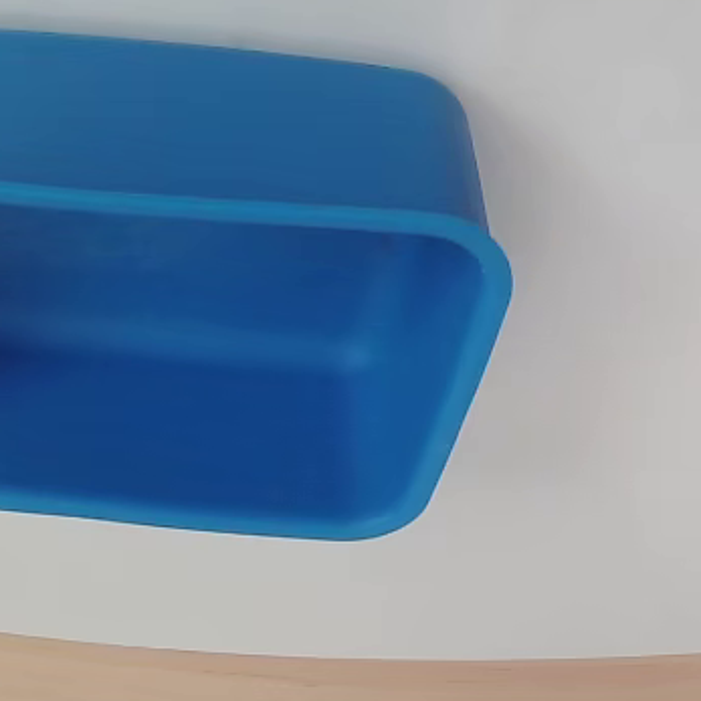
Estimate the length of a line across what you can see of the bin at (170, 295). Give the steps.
True size ≈ 15.4 cm
Edge pixels: (156, 527), (198, 48)
Size in pixels = √((198 - 156)² + (527 - 48)²) = 481 px
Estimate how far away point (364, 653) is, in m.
0.41
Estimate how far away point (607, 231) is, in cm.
26.4
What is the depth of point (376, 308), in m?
0.27
